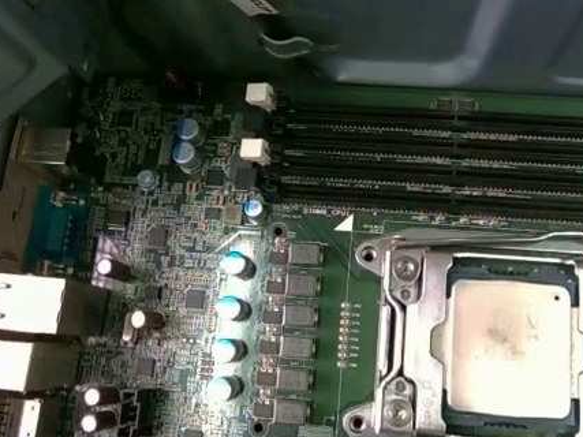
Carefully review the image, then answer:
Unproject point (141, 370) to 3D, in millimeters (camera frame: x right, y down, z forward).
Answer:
(-50, 52, 186)

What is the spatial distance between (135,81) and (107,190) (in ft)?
0.143

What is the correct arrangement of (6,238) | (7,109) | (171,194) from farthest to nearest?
(171,194), (6,238), (7,109)

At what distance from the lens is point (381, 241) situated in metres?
0.184

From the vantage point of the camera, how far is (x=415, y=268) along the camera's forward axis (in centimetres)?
17.6

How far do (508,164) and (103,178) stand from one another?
0.146 meters

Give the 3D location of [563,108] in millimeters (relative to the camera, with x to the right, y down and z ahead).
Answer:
(97, -39, 186)

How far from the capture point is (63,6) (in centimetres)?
15.6

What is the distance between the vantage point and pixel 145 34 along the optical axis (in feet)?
0.592

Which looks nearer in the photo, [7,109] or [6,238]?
[7,109]

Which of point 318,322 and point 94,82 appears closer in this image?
point 318,322

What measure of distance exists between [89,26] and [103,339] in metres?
0.102

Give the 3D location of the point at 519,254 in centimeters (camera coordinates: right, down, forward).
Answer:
(7.6, 1.2, 17.5)

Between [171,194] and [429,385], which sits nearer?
[429,385]

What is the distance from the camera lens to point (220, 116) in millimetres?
205

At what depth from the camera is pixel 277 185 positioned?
184 mm

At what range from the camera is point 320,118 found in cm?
19.5

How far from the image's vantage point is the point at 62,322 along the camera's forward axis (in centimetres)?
16.6

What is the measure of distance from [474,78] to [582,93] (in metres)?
0.039

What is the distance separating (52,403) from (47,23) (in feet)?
0.380

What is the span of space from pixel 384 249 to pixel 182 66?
9.7cm

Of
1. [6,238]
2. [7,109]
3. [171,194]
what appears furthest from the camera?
[171,194]

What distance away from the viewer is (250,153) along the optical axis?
0.179m
